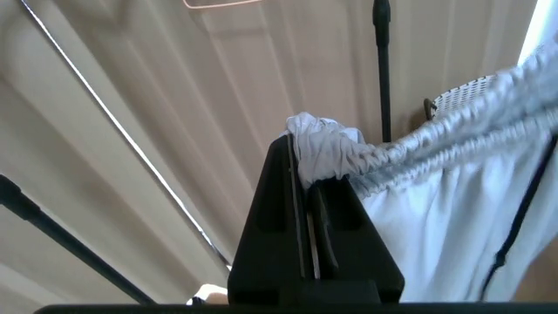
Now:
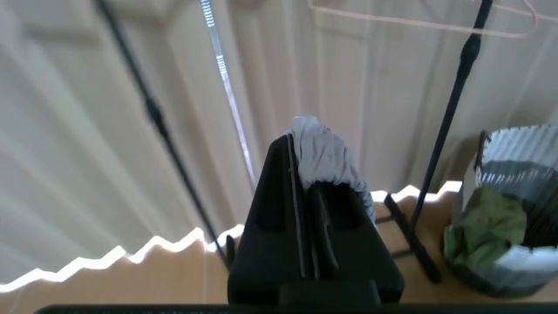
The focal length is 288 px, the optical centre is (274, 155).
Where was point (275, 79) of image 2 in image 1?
[180, 105]
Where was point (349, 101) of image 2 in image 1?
[275, 107]
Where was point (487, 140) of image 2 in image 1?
[433, 108]
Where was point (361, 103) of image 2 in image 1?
[289, 105]
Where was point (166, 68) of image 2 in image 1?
[33, 125]
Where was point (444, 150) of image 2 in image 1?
[395, 133]
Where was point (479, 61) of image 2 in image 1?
[395, 30]
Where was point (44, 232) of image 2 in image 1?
out of view
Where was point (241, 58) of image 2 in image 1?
[123, 88]
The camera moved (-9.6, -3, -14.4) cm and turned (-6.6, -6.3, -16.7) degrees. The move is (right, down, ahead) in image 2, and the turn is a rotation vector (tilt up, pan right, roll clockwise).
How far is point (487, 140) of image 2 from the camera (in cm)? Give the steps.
In image 1: (433, 108)
Lens distortion: small
Without the rotation = (433, 108) rotated by (6.6, 6.3, 16.7) degrees = (493, 126)
Disparity in y = 126 - 140 = -14 px
Pixels from centre = 126 - 155 = -29 px
Depth = (focal length * move down - pixels from centre * move ahead) / disparity = (288 * (-3) - (-29) * (-14.4)) / (-14) = (-864 - 417.6) / (-14) = -1281.6 / (-14) = 91.5 cm
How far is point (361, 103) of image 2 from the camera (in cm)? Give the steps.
In image 1: (289, 105)
Lens distortion: small
Without the rotation = (289, 105) rotated by (6.6, 6.3, 16.7) degrees = (341, 81)
Disparity in y = 81 - 103 = -22 px
Pixels from centre = 81 - 155 = -74 px
Depth = (focal length * move down - pixels from centre * move ahead) / disparity = (288 * (-3) - (-74) * (-14.4)) / (-22) = (-864 - 1065.6) / (-22) = -1929.6 / (-22) = 87.7 cm
